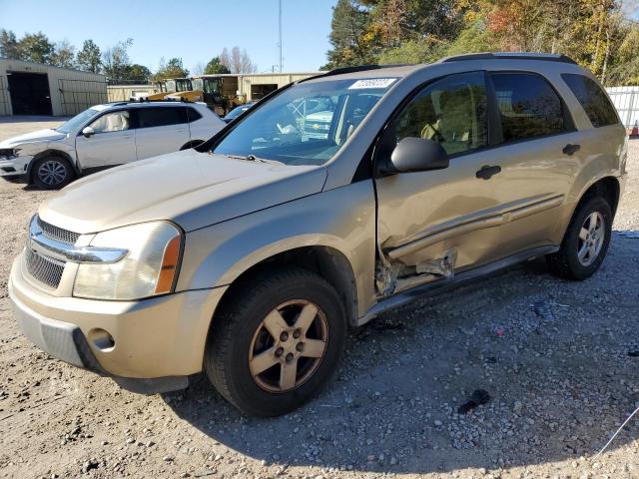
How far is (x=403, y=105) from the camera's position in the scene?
10.1ft

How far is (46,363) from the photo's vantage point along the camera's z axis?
3.27 meters

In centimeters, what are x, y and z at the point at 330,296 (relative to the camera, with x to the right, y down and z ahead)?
(6, 32, 275)

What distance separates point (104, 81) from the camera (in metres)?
45.6

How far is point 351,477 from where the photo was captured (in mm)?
2322

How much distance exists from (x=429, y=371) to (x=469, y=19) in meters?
34.7

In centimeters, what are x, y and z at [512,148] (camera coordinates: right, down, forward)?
(139, -66, 361)

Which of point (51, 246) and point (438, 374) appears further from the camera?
point (438, 374)

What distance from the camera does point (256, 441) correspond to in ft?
8.42

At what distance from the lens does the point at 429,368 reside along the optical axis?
3.18m

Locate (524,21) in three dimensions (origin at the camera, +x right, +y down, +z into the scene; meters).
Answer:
(10.70, -11.38, 26.14)

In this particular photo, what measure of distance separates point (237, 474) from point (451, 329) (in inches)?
76.5

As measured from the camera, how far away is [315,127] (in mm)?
3346

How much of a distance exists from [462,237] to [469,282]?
404 mm

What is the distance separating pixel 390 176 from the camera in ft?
9.61

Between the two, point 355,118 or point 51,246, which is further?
point 355,118

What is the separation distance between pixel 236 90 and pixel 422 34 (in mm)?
17155

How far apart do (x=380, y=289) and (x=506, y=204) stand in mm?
1245

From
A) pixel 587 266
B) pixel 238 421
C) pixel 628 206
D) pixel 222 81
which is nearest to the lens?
pixel 238 421

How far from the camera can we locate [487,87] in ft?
11.7

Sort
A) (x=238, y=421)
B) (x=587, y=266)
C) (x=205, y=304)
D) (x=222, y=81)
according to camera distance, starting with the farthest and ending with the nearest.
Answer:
1. (x=222, y=81)
2. (x=587, y=266)
3. (x=238, y=421)
4. (x=205, y=304)

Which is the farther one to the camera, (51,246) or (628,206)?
(628,206)

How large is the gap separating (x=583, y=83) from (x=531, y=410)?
2966mm
